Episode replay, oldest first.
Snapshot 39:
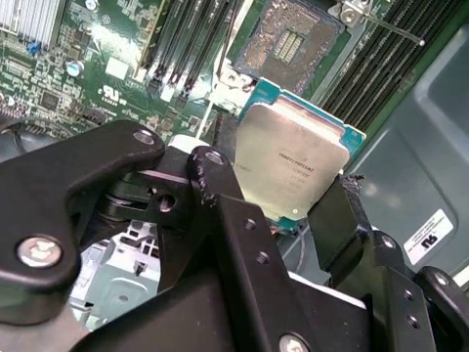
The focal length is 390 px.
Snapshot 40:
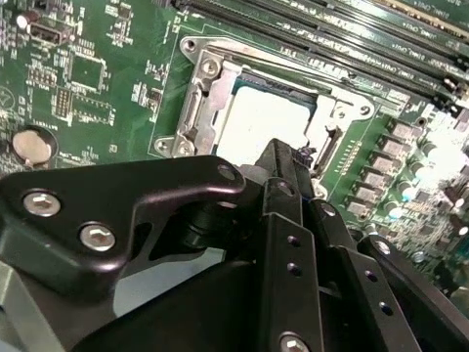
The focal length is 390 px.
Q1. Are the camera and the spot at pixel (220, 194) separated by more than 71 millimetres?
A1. Yes.

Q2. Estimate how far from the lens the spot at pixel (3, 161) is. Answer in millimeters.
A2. Approx. 225 millimetres.

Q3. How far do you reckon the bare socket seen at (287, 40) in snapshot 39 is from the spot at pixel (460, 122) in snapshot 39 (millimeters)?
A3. Approx. 116 millimetres.

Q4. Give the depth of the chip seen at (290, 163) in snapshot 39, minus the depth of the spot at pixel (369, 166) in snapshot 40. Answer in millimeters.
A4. -69 millimetres.

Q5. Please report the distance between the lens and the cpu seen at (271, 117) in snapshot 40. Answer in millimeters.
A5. Approx. 194 millimetres.

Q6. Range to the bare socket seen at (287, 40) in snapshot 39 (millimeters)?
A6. Approx. 250 millimetres.

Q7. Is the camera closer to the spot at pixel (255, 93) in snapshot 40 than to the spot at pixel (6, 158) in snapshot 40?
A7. Yes.

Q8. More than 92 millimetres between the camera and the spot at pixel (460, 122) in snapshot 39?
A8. Yes.

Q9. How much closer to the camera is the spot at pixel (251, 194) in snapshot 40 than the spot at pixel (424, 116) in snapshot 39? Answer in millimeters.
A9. 124 millimetres.

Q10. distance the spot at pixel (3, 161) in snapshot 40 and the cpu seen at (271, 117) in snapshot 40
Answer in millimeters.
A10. Approx. 154 millimetres.

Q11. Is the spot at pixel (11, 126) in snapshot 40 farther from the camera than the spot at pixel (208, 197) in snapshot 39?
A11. Yes.

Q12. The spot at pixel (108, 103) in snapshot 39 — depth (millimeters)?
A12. Approx. 283 millimetres.

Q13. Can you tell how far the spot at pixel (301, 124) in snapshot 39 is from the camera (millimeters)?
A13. Approx. 135 millimetres.

